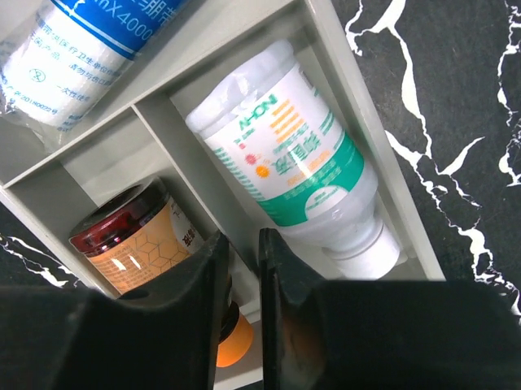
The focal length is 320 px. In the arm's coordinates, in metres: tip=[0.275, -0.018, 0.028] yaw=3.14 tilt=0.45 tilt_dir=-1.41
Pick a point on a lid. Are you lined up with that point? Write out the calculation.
Lid: at (118, 218)
Spot straight below the gripper: (244, 232)
Error right in the picture ≈ -0.045 m
Error up in the picture ≈ 0.019 m
Picture right, in the arm's axes = (cos(yaw), sin(yaw)) = (cos(3.14), sin(3.14)) = (-1.000, 0.002)
Picture up, in the arm's axes = (-sin(yaw), cos(yaw)) = (-0.002, -1.000)
Move = error right × picture right + error up × picture up = -0.045 × (-1.000, 0.002) + 0.019 × (-0.002, -1.000) = (0.045, -0.019) m
Goal = tip + move = (0.275, -0.018) + (0.045, -0.019) = (0.320, -0.037) m
Length of the move = √(0.045² + (-0.019)²) = 0.049 m
Lined up (within 0.02 m)? 0.049 ≥ 0.02, so no
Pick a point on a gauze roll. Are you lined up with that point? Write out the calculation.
Gauze roll: at (80, 45)
Spot straight below the gripper: (244, 232)
Error right in the picture ≈ -0.050 m
Error up in the picture ≈ 0.079 m
Picture right, in the arm's axes = (cos(yaw), sin(yaw)) = (cos(3.14), sin(3.14)) = (-1.000, 0.002)
Picture up, in the arm's axes = (-sin(yaw), cos(yaw)) = (-0.002, -1.000)
Move = error right × picture right + error up × picture up = -0.050 × (-1.000, 0.002) + 0.079 × (-0.002, -1.000) = (0.050, -0.079) m
Goal = tip + move = (0.275, -0.018) + (0.050, -0.079) = (0.325, -0.097) m
Length of the move = √(0.050² + (-0.079)²) = 0.093 m
Lined up (within 0.02 m)? 0.093 ≥ 0.02, so no
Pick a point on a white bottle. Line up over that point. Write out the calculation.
White bottle: at (269, 125)
Spot straight below the gripper: (244, 232)
Error right in the picture ≈ 0.011 m
Error up in the picture ≈ 0.054 m
Picture right, in the arm's axes = (cos(yaw), sin(yaw)) = (cos(3.14), sin(3.14)) = (-1.000, 0.002)
Picture up, in the arm's axes = (-sin(yaw), cos(yaw)) = (-0.002, -1.000)
Move = error right × picture right + error up × picture up = 0.011 × (-1.000, 0.002) + 0.054 × (-0.002, -1.000) = (-0.011, -0.054) m
Goal = tip + move = (0.275, -0.018) + (-0.011, -0.054) = (0.264, -0.072) m
Length of the move = √((-0.011)² + (-0.054)²) = 0.055 m
Lined up already (within 0.02 m)? 0.055 ≥ 0.02, so no
